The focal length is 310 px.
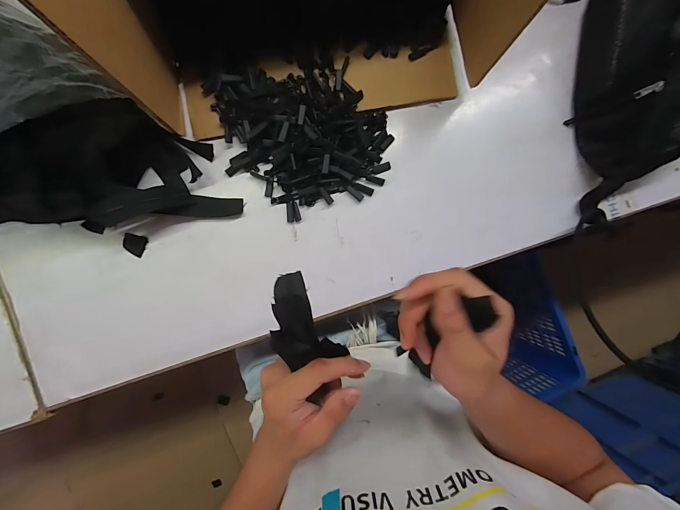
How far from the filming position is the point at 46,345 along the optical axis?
0.370 metres

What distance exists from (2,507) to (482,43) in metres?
2.407

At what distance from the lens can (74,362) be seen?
14.67 inches

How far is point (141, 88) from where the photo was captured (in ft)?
0.955

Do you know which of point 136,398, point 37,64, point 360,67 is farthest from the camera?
point 136,398

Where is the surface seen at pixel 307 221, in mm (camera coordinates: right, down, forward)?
(-41, -42, 391)

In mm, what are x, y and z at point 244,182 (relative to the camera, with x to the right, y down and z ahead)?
(-119, -89, 385)

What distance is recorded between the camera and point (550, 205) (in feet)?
1.339

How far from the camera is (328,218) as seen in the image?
392 millimetres

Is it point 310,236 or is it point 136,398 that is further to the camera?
point 136,398

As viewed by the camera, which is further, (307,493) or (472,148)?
(472,148)

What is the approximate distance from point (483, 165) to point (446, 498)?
37.5 cm

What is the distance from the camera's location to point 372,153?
0.386m

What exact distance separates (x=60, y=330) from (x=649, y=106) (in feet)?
2.362

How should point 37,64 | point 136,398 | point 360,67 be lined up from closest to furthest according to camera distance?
point 37,64, point 360,67, point 136,398

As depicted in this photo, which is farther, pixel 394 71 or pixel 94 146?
pixel 394 71

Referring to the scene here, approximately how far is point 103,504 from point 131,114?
1521 mm

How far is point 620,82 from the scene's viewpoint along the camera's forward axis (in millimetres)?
356

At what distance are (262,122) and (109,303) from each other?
0.945ft

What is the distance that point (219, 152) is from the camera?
38.4 centimetres

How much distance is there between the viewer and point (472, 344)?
20.8 centimetres

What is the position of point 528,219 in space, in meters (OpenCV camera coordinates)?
(0.244, -0.045, 0.407)

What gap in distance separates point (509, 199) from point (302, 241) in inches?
10.92
